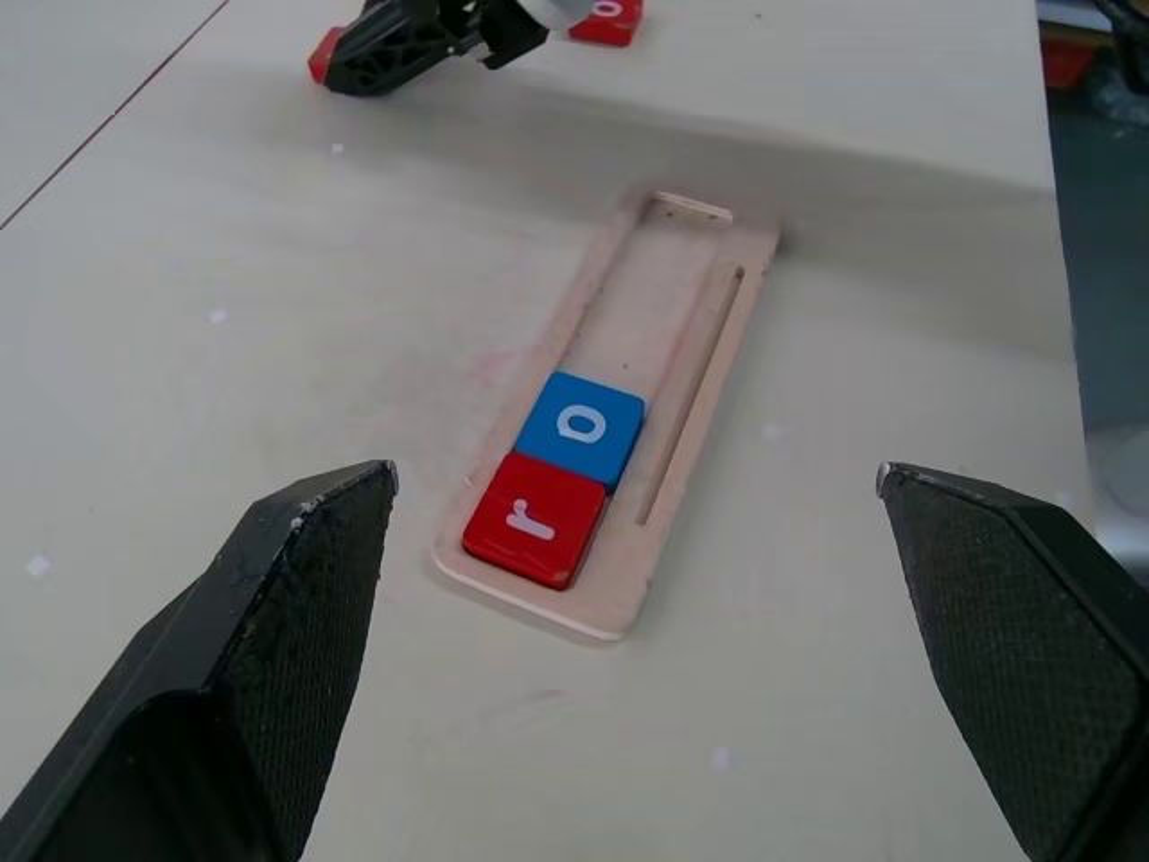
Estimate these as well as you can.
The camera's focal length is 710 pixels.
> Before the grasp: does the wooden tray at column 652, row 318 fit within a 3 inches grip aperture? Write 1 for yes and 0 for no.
1
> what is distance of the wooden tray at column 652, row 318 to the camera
24.6 centimetres, roughly.
